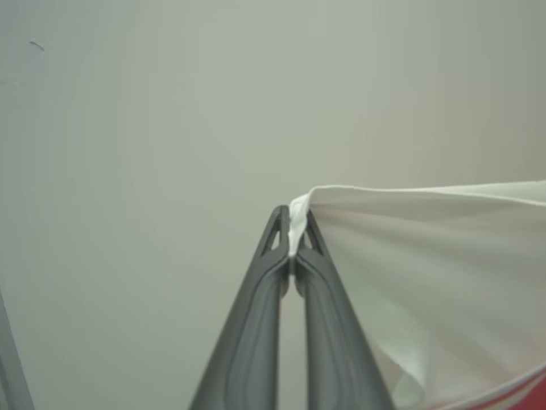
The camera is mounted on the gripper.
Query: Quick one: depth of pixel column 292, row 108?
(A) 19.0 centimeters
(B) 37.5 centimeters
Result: B
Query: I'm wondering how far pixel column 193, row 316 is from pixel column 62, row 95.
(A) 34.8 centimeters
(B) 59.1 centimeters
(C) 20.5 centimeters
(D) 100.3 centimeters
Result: A
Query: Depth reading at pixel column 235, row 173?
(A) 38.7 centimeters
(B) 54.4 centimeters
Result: A
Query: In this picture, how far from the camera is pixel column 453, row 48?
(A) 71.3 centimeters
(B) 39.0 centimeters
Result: B
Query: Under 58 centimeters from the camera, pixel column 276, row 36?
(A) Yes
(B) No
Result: A
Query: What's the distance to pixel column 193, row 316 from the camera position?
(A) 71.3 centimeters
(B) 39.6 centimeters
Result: B
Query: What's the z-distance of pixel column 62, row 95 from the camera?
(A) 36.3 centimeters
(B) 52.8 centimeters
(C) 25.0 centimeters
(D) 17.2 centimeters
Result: A
